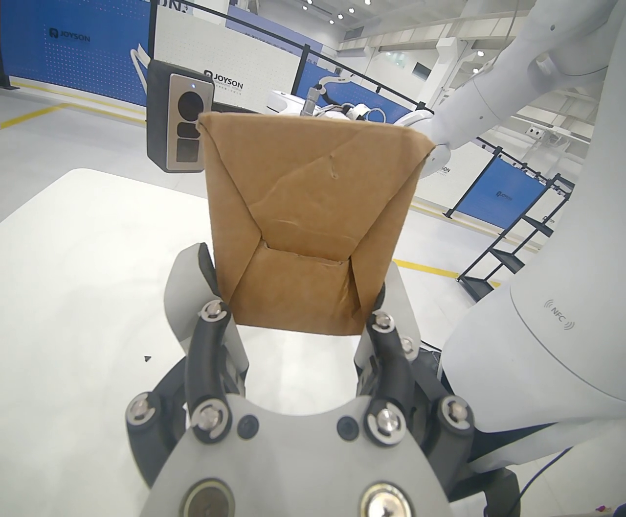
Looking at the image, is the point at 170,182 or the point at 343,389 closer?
the point at 343,389

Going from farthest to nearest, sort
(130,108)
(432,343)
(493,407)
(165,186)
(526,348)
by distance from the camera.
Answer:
(130,108) → (165,186) → (432,343) → (493,407) → (526,348)

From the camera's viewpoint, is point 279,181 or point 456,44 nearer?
point 279,181

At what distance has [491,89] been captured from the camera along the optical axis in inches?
12.53

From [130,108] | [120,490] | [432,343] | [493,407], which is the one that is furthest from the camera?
[130,108]

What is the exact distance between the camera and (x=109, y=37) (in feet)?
6.411

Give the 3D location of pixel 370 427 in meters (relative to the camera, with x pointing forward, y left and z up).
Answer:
(0.056, -0.018, -0.040)

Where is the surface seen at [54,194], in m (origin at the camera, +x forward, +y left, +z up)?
(0.411, 0.464, 0.129)

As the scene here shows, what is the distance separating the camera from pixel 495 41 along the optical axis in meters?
3.797

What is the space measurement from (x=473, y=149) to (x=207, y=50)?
3402mm

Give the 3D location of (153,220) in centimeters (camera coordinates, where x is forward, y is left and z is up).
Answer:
(46.4, 29.4, 8.6)

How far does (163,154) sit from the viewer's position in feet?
0.520

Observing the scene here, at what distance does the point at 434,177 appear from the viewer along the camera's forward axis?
3.267m

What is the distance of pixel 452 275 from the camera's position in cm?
215.1

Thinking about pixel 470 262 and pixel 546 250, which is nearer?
pixel 546 250

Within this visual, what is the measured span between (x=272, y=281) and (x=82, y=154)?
2.331m

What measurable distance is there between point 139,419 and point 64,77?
11.958ft

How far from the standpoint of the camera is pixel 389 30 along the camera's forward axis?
4738 mm

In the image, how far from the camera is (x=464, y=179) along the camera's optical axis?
3314 millimetres

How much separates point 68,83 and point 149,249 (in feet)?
10.768

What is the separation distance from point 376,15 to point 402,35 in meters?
0.770

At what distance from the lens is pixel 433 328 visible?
1.515m

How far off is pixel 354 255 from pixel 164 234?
45.4cm
